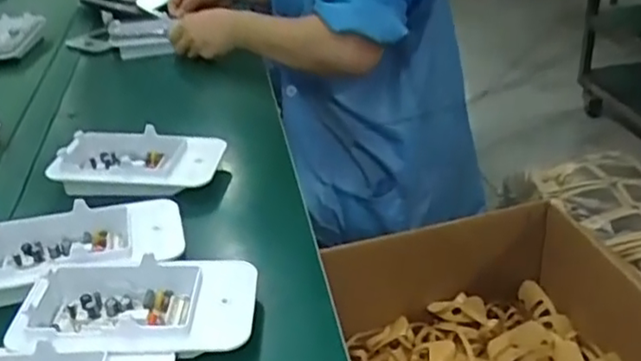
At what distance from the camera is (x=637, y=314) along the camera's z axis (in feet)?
3.827

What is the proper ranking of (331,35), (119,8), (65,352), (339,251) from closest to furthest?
(65,352), (331,35), (339,251), (119,8)

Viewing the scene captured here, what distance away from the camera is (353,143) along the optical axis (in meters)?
1.104

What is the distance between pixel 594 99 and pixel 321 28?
1787 millimetres

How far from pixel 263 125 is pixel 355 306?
348mm

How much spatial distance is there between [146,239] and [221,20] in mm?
496

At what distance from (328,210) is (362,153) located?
0.114 meters

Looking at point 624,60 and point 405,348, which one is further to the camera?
point 624,60

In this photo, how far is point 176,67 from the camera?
1.086 meters

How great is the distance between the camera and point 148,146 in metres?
0.740

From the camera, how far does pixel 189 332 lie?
0.471 meters

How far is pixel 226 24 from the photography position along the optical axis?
100.6 cm

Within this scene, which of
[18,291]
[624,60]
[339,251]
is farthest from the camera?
[624,60]

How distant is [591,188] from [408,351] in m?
0.725

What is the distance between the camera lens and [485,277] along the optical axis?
1.107 metres

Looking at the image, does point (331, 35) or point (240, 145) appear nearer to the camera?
point (331, 35)

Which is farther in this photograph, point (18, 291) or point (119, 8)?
point (119, 8)

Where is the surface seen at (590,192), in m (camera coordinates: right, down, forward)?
(0.627, 0.028, 1.490)

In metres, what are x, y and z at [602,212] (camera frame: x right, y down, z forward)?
(0.630, 0.072, 1.430)

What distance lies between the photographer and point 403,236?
1.005 metres

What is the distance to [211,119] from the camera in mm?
1095

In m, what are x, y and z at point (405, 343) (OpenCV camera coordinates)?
(0.139, 0.267, 1.045)

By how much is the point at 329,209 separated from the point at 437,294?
0.239 metres
